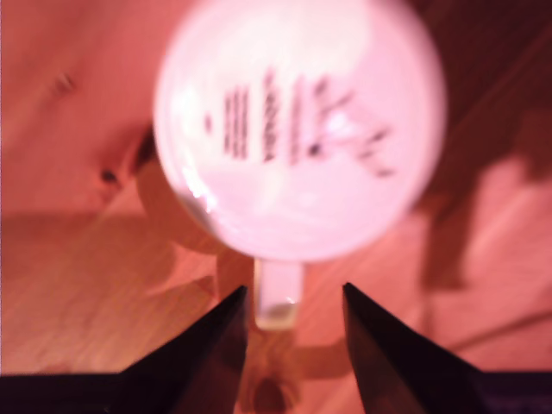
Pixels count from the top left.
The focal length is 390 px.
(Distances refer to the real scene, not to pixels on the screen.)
The distance of the spot at pixel 24,194 from the spot at pixel 516,150 is about 22.3 centimetres.
Between the spot at pixel 516,150 and the spot at pixel 223,398, the greater distance from the camera belongs to the spot at pixel 516,150.
The spot at pixel 313,371 has a depth from the camera of 19.2 centimetres.
The straight-line distance between the spot at pixel 223,398 and the spot at pixel 313,371 is 10.1 centimetres.
Between the spot at pixel 208,134 and the spot at pixel 96,35, the one closer to the camera is the spot at pixel 208,134.
